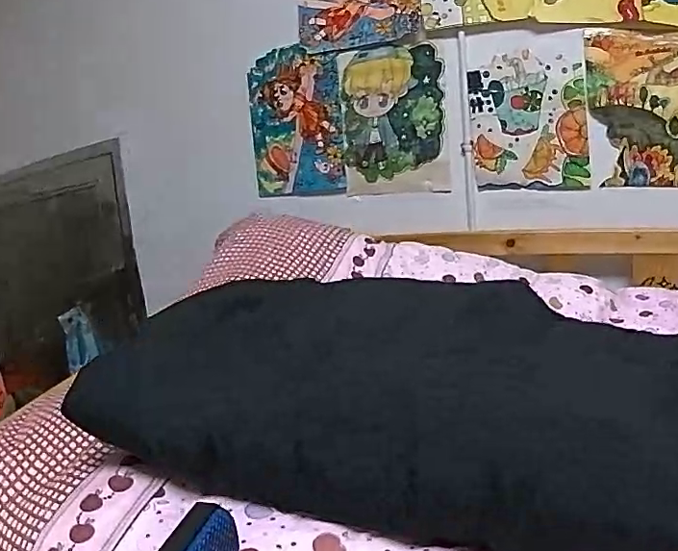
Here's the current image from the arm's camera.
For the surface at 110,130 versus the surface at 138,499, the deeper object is the surface at 110,130.
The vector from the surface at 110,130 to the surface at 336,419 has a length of 1.57 m.
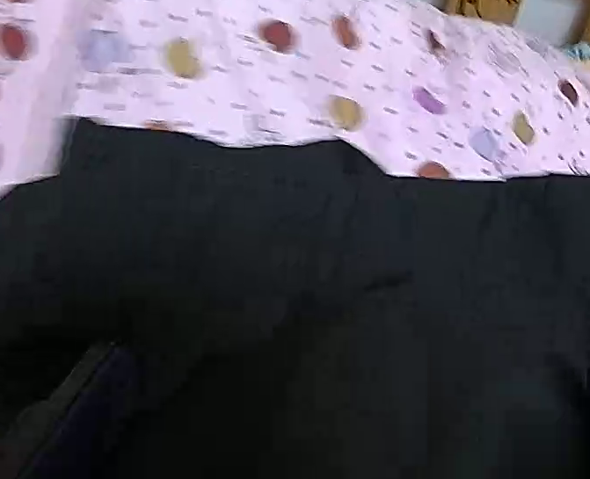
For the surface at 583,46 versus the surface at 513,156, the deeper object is the surface at 583,46.
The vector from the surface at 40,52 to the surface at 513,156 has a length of 0.24 m.
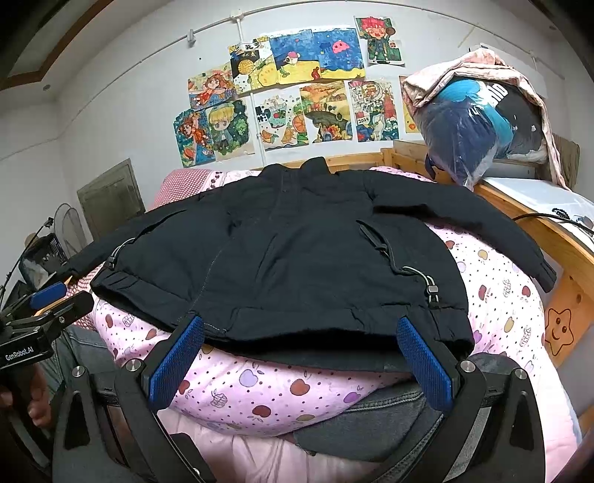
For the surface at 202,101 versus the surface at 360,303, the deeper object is the surface at 202,101.
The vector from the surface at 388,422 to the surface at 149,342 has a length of 0.26 m.
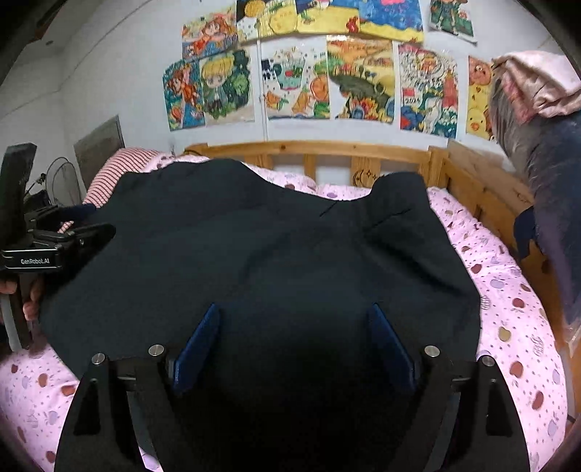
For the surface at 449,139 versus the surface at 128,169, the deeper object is the surface at 449,139.
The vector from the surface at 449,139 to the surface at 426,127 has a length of 0.10 m.
